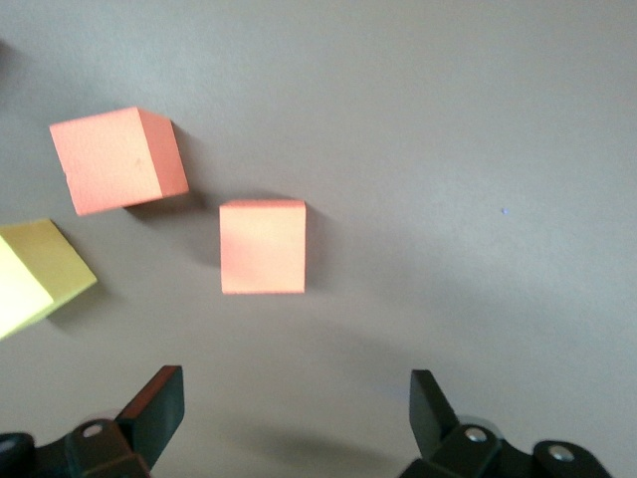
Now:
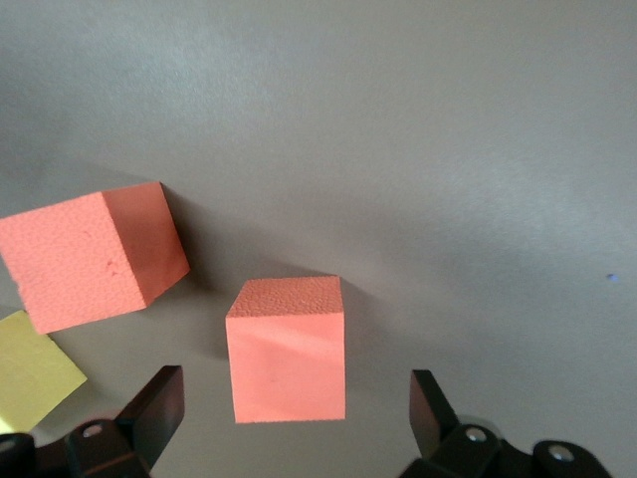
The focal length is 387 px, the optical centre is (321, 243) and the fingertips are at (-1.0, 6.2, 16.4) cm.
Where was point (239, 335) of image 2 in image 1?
[229, 221]
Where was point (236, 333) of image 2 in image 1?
[227, 220]
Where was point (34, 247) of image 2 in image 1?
[82, 146]
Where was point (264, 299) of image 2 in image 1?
[247, 203]
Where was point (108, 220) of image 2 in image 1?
[140, 128]
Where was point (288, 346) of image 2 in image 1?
[264, 231]
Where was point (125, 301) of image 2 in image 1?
[147, 191]
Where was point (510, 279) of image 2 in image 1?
[431, 209]
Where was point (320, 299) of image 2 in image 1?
[289, 204]
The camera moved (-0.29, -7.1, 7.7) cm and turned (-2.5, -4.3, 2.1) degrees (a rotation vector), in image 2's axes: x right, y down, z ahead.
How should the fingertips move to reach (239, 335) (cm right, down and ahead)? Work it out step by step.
Same point in image 1: (229, 221)
Lens distortion: small
Without the rotation = (229, 221) rotated by (2.5, 4.3, -2.1) degrees = (258, 207)
Parallax in y = 207 − 335 = -128 px
Pixels from centre = 207 − 243 = -36 px
Depth = (focal length × move down − pixels from centre × move ahead) ÷ parallax = (387 × (-7.1) − (-36) × 7.7) ÷ (-128) = (-2747.7 − (-277.2)) ÷ (-128) = -2470.5 ÷ (-128) = 19.3 cm
Right of the camera = (x − centre x) × depth ÷ focal length = (239 − 321) × 19.3 ÷ 387 = -4.1 cm
Down from the camera = (y − centre y) × depth ÷ focal length = (335 − 243) × 19.3 ÷ 387 = 4.6 cm
Offset = (right, down, depth) − fingertips = (-4.1, 4.6, 19.3) − (-1.0, 6.2, 16.4) = (-3.1, -1.6, 2.9) cm
Between the fingers? no
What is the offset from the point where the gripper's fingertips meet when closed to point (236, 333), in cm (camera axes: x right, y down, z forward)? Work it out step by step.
Same point in image 1: (227, 220)
Lens distortion: small
Without the rotation = (227, 220) rotated by (2.5, 4.3, -2.1) degrees = (256, 206)
Parallax in y = 206 − 333 = -127 px
Pixels from centre = 206 − 243 = -37 px
Depth = (focal length × move down − pixels from centre × move ahead) ÷ parallax = (387 × (-7.1) − (-37) × 7.7) ÷ (-127) = (-2747.7 − (-284.9)) ÷ (-127) = -2462.8 ÷ (-127) = 19.4 cm
Right of the camera = (x − centre x) × depth ÷ focal length = (236 − 321) × 19.4 ÷ 387 = -4.3 cm
Down from the camera = (y − centre y) × depth ÷ focal length = (333 − 243) × 19.4 ÷ 387 = 4.5 cm
Offset = (right, down, depth) − fingertips = (-4.3, 4.5, 19.4) − (-1.0, 6.2, 16.4) = (-3.3, -1.7, 3.0) cm
Between the fingers? no
